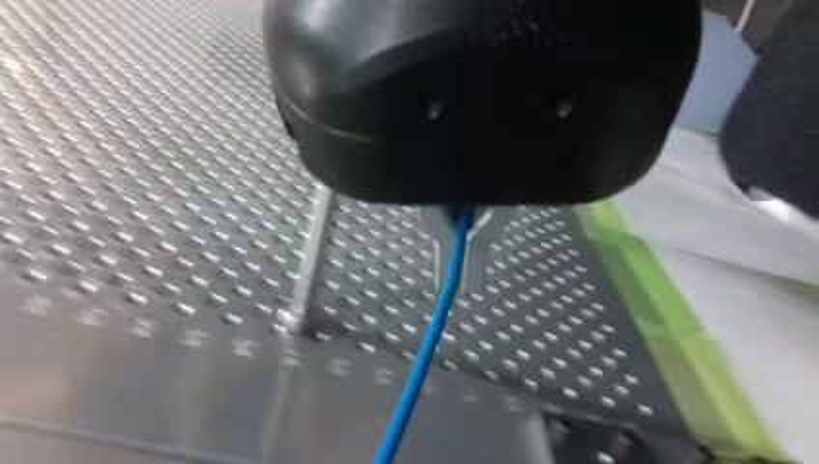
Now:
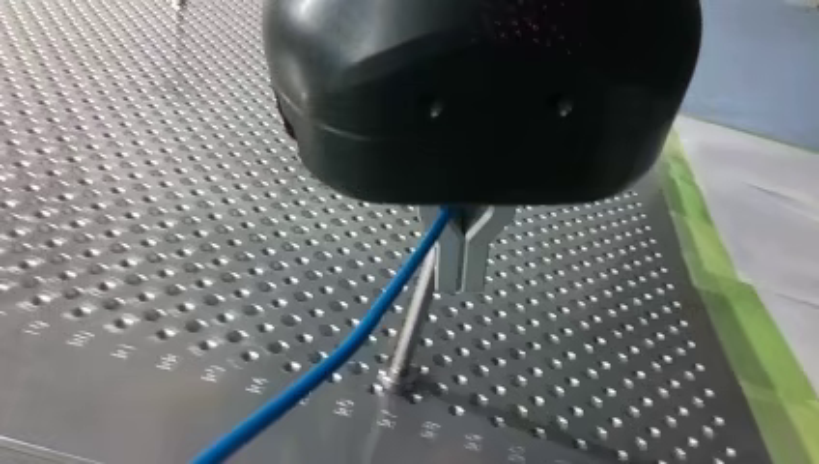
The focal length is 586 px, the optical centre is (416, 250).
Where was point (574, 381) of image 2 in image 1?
[480, 320]
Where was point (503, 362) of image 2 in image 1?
[409, 303]
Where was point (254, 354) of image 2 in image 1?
[139, 298]
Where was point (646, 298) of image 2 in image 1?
[544, 247]
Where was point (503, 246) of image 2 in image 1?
hidden
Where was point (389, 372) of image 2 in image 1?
[293, 313]
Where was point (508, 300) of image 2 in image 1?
[412, 247]
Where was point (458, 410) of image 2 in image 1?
[366, 348]
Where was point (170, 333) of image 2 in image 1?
[42, 277]
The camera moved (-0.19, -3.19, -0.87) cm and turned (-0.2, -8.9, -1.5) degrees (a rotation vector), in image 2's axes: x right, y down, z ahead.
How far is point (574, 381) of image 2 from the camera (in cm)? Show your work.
In image 1: (480, 320)
Lens distortion: small
Corrected for the turn = (480, 320) rotated by (0.2, 8.9, 1.5) degrees = (573, 323)
Parallax in y = 323 - 381 = -58 px
Pixels from centre = 323 - 250 = 73 px
Depth = (focal length * move down - pixels from centre * move ahead) / parallax = (586 * (-3.19) - 73 * (-0.87)) / (-58) = (-1869.34 - (-63.51)) / (-58) = -1805.83 / (-58) = 31.1 cm
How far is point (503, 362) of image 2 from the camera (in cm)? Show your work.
In image 1: (409, 303)
Lens distortion: small
Corrected for the turn = (409, 303) rotated by (0.2, 8.9, 1.5) degrees = (499, 302)
Parallax in y = 302 - 362 = -60 px
Pixels from centre = 302 - 250 = 52 px
Depth = (focal length * move down - pixels from centre * move ahead) / parallax = (586 * (-3.19) - 52 * (-0.87)) / (-60) = (-1869.34 - (-45.24)) / (-60) = -1824.1 / (-60) = 30.4 cm
